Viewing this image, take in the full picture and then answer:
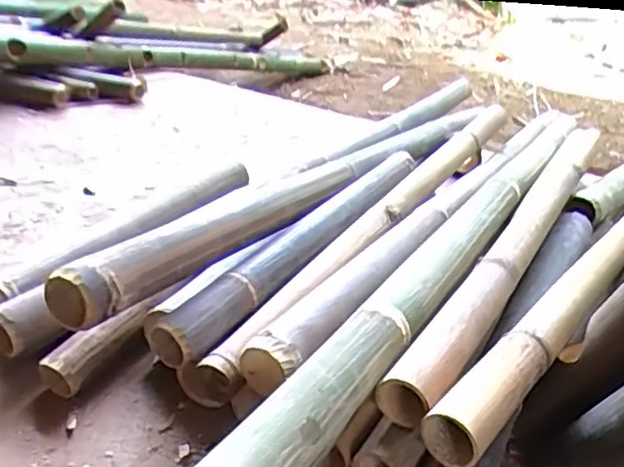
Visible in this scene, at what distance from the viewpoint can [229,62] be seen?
215.0 centimetres

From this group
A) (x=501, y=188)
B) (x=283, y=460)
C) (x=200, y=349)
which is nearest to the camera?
(x=283, y=460)

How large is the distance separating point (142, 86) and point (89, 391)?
972 millimetres

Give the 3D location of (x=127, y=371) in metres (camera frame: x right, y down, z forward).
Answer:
(-0.235, 0.177, 0.791)

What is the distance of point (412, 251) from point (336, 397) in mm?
335

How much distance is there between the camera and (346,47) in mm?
2837

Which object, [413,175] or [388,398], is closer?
[388,398]

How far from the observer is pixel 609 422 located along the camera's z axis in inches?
23.85

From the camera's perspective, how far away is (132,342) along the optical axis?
795mm

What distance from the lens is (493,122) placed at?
1.356 meters

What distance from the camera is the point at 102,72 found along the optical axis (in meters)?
1.722

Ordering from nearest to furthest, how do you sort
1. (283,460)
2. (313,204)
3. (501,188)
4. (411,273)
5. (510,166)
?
(283,460) < (411,273) < (313,204) < (501,188) < (510,166)

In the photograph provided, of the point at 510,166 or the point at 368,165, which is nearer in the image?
the point at 368,165

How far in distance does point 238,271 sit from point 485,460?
36.3 centimetres

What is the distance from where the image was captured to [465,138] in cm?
126.7

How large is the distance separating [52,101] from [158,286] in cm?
95.7

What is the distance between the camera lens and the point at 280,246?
2.806ft

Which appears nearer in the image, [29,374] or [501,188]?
[29,374]

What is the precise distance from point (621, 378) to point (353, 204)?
48.5cm

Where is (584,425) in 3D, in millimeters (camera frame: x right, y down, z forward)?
(279, 197, 633)

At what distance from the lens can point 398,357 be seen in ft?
2.110

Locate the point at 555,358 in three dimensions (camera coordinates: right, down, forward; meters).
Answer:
(0.268, 0.137, 0.682)

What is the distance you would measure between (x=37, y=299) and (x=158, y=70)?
1.249 m
